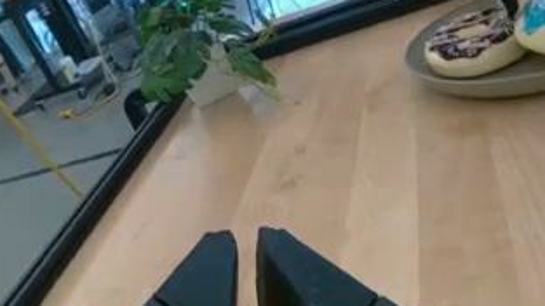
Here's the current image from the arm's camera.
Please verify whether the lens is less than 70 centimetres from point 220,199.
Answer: yes
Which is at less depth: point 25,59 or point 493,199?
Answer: point 493,199
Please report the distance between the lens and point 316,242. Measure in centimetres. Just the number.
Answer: 38.5
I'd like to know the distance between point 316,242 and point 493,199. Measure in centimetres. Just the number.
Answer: 11.0
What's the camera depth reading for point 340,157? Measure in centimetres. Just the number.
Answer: 46.7
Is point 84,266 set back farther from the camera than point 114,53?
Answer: no
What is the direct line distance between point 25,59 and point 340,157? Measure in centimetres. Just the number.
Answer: 403.6
